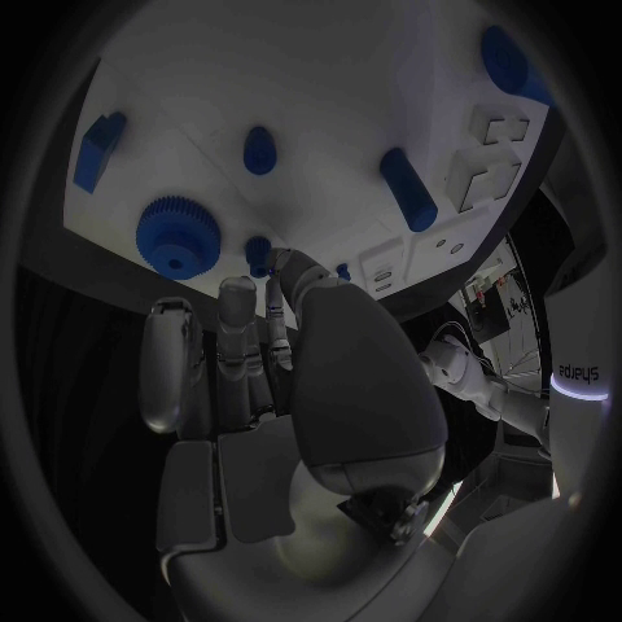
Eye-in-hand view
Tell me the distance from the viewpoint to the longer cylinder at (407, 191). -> 6.9 cm or so.
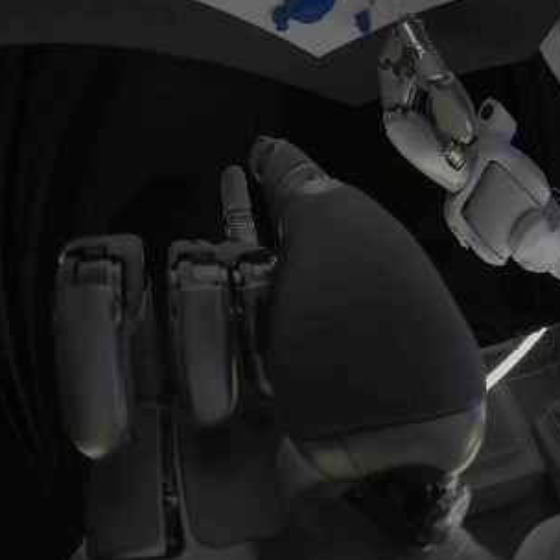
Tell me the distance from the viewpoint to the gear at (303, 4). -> 20.4 cm or so.
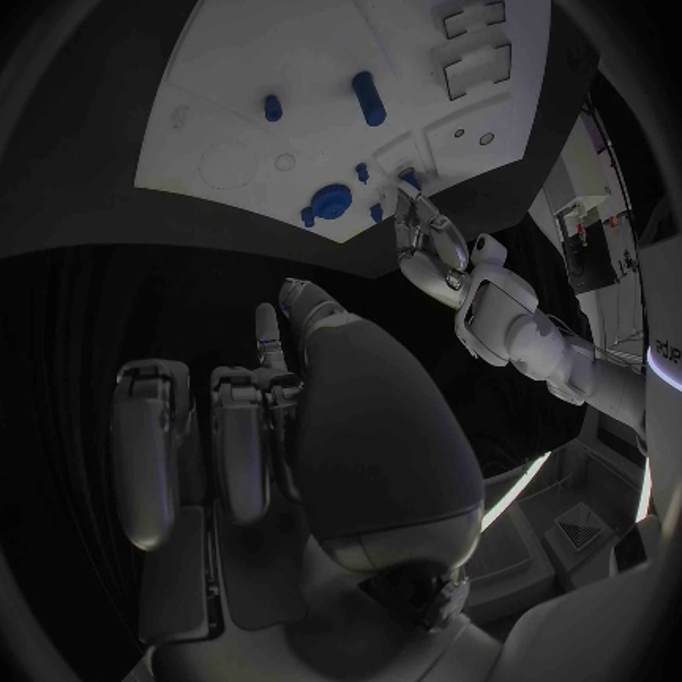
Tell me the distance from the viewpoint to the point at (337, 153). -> 21.3 cm or so.
